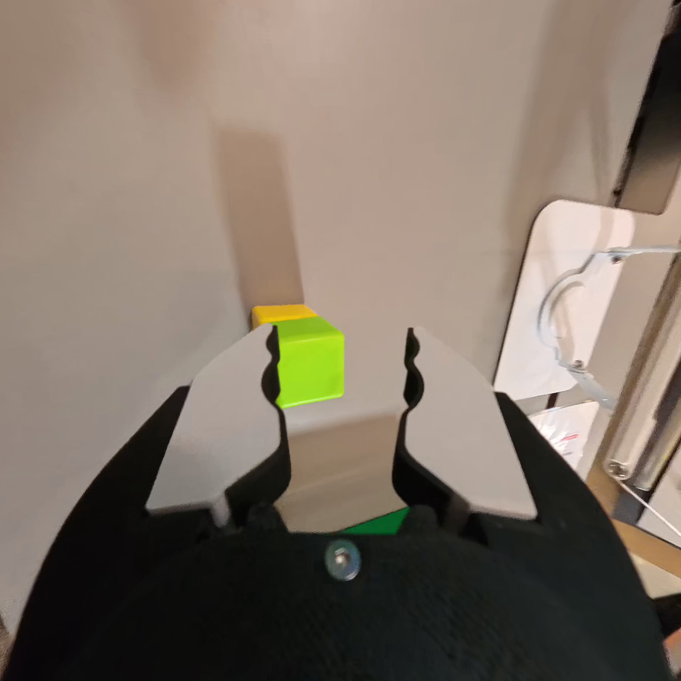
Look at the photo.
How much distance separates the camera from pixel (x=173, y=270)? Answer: around 8.2 in
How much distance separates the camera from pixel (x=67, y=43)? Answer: around 6.3 in
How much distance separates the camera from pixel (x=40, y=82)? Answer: around 6.3 in
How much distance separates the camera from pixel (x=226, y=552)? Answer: around 2.0 in
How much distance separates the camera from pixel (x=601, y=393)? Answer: around 12.4 in
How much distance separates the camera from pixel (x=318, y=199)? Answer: around 9.0 in
